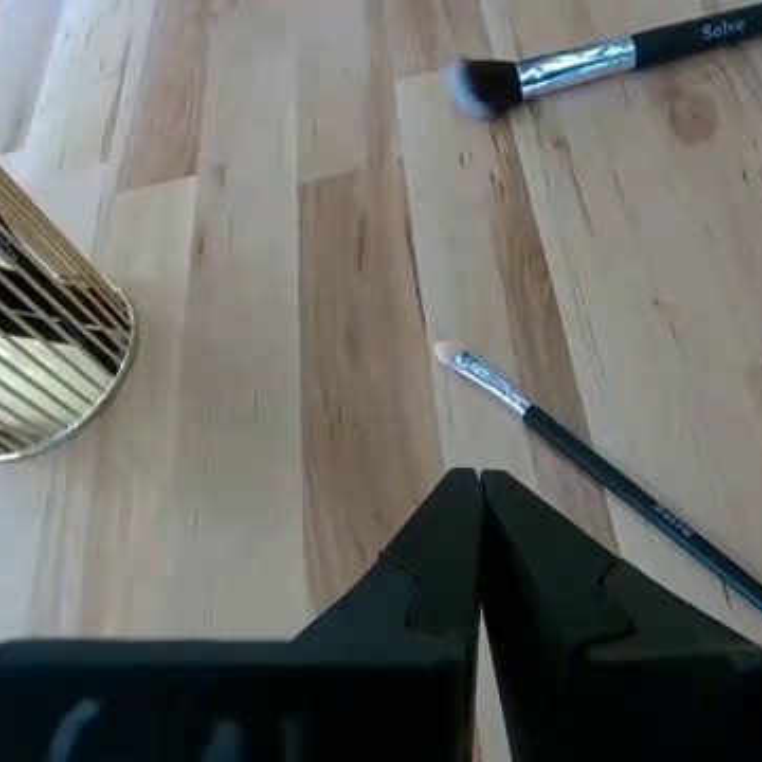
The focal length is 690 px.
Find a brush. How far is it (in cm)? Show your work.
Position in the image: (494, 85)
Opposite edges: (453, 93), (761, 35)
Apparent size = √((761 − 453)² + (93 − 35)²) = 313 px
Real size ≈ 12.1 cm
Distance from the camera = focal length × real size ÷ apparent size = 690 × 12.1 ÷ 313 = 26.7 cm
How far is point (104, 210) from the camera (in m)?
0.286
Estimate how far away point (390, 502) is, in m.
0.199
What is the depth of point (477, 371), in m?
0.215
